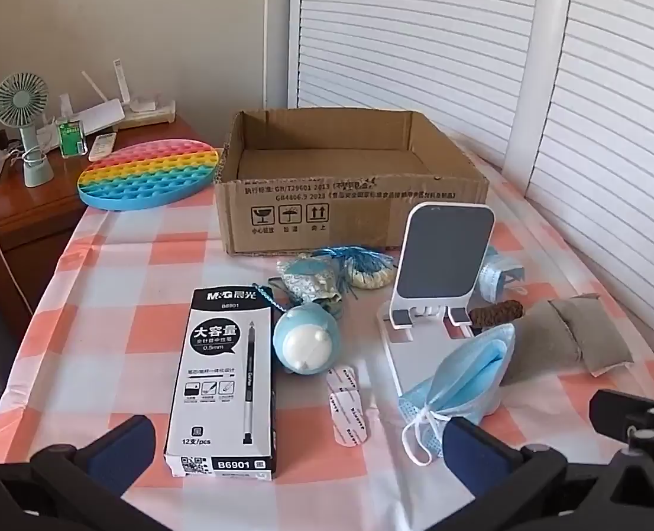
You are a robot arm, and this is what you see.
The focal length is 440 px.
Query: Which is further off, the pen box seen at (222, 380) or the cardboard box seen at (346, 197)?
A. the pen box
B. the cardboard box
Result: B. the cardboard box
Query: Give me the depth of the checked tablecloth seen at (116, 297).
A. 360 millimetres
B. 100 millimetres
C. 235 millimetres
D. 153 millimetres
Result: A. 360 millimetres
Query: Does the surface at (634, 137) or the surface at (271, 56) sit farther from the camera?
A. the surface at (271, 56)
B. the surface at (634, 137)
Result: A. the surface at (271, 56)
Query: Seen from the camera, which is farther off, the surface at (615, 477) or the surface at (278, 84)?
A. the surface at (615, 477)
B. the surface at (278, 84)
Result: B. the surface at (278, 84)
